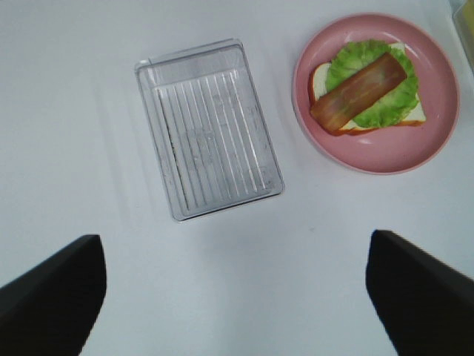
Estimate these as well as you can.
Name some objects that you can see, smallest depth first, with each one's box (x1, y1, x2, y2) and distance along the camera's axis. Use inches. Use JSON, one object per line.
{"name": "brown bacon slice", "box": [310, 53, 407, 134], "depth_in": 17.9}
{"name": "green lettuce leaf", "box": [325, 39, 418, 128], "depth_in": 18.1}
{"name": "white bread slice", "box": [309, 42, 427, 136], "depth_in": 18.4}
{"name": "clear plastic tray", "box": [136, 39, 284, 220], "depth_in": 18.4}
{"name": "pink plate", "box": [293, 13, 459, 174], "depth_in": 18.6}

